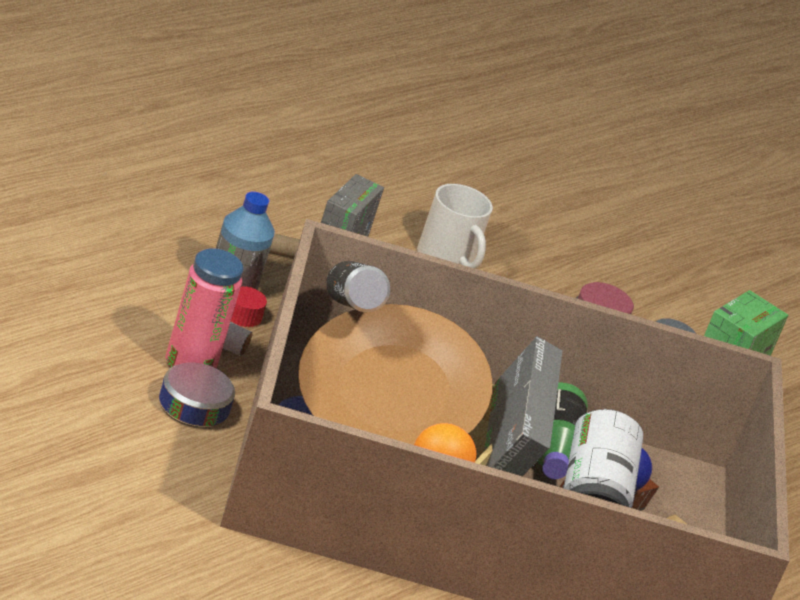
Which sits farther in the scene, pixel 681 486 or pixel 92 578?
pixel 681 486

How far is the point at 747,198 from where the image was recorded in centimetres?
383.7

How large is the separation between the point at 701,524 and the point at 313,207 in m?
0.71

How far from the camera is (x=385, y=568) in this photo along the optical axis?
2888mm

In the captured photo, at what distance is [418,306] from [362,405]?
22.3 cm

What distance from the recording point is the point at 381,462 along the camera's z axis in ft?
9.23

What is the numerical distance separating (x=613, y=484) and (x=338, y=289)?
16.03 inches

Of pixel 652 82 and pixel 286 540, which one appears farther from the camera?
pixel 652 82

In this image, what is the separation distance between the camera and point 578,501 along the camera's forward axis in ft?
9.23

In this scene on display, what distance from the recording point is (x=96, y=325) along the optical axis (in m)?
3.13

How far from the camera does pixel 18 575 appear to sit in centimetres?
272.5

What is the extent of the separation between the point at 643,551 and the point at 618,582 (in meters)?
0.05

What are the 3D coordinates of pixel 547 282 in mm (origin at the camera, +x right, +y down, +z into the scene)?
(197, -23, 3490)

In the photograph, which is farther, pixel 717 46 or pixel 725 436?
pixel 717 46

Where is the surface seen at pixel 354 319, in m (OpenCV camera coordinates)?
(-0.053, 0.023, 3.046)

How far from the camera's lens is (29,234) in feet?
10.65

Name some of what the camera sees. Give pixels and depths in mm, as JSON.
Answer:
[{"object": "bottle", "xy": [249, 237], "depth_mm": 3192}, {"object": "cap", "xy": [249, 307], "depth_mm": 3196}]

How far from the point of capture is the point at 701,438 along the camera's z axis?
10.571ft
